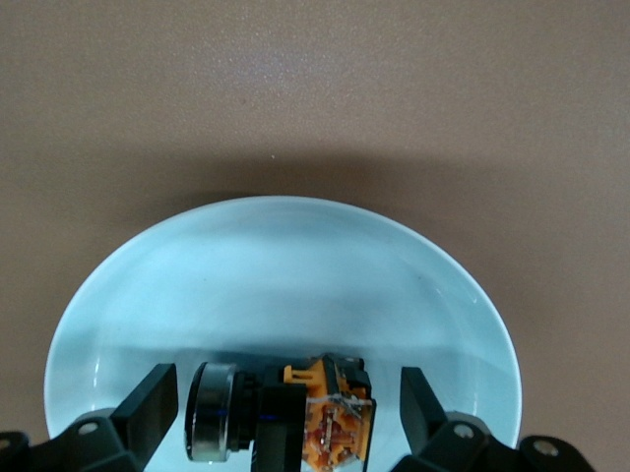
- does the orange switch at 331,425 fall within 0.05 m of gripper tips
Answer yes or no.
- yes
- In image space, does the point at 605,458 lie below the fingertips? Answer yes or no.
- Yes.
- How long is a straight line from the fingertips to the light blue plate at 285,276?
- The gap from the gripper tips to the light blue plate at 285,276 is around 46 mm.
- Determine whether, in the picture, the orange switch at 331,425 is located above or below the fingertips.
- In the picture, the orange switch at 331,425 is below the fingertips.
